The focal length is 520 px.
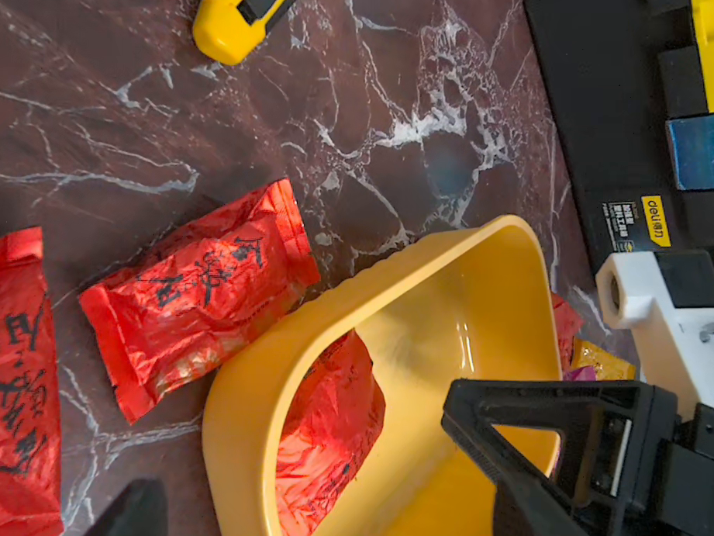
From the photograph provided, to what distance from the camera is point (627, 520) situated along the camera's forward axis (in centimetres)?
21.7

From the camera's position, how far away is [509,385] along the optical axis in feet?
0.813

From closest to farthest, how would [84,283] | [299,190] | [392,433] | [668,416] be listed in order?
[84,283]
[668,416]
[299,190]
[392,433]

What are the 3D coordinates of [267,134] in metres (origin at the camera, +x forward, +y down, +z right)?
(0.262, -0.065, -0.046)

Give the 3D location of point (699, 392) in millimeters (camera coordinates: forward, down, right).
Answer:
(244, 49, 149)

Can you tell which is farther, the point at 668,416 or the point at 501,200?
the point at 501,200

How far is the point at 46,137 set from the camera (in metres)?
0.186

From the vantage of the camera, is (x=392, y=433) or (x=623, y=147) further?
(x=623, y=147)

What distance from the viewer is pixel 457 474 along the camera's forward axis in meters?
0.352

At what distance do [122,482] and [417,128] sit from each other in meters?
0.263

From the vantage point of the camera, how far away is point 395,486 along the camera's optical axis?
338 mm

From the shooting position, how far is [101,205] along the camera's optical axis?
203 mm

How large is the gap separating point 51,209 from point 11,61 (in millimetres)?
52

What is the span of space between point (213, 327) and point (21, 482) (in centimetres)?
8.0

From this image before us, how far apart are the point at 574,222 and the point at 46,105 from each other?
1.718 feet

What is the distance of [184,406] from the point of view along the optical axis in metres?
0.236

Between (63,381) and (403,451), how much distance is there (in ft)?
0.705

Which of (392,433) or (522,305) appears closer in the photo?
(392,433)

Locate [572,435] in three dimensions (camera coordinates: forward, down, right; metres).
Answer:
(0.247, 0.068, 0.095)

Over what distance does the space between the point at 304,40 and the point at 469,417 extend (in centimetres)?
20.0

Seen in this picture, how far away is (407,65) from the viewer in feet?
1.143

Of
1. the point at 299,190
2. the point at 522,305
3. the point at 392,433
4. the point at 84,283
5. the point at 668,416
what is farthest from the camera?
the point at 522,305

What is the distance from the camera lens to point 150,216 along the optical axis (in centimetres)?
21.9
